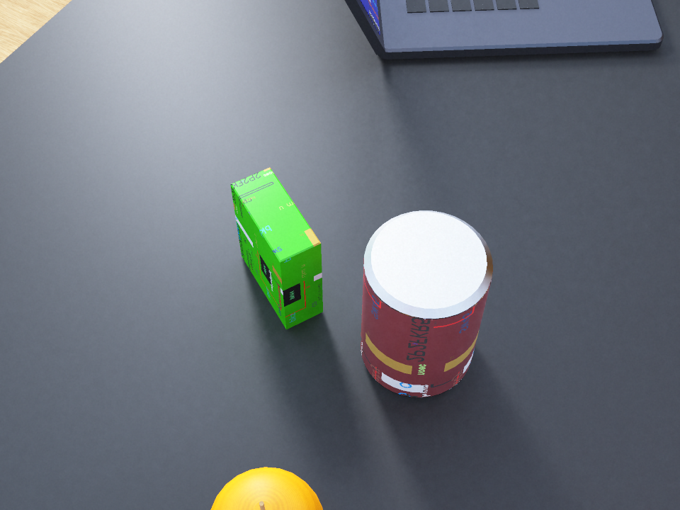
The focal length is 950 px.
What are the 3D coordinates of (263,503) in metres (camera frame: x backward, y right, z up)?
(-0.501, -0.040, -0.131)

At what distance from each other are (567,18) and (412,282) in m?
0.367

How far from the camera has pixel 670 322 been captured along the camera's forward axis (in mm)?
643

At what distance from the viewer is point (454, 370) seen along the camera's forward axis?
0.588 metres

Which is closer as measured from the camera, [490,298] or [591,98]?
[490,298]

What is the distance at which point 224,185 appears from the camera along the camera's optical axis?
0.709 metres

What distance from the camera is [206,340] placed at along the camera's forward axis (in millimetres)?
636

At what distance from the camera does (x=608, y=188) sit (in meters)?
0.707

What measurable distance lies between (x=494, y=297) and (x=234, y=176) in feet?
0.701

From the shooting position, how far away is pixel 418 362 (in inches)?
22.32

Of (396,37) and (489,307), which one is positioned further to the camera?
(396,37)

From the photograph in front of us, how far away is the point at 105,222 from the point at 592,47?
1.360ft

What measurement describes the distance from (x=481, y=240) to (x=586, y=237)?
16.5cm

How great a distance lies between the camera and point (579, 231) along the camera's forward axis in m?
0.685

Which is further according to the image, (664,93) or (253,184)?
(664,93)

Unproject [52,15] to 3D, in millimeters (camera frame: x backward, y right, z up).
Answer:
(-2013, -610, 509)

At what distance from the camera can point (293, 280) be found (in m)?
0.595
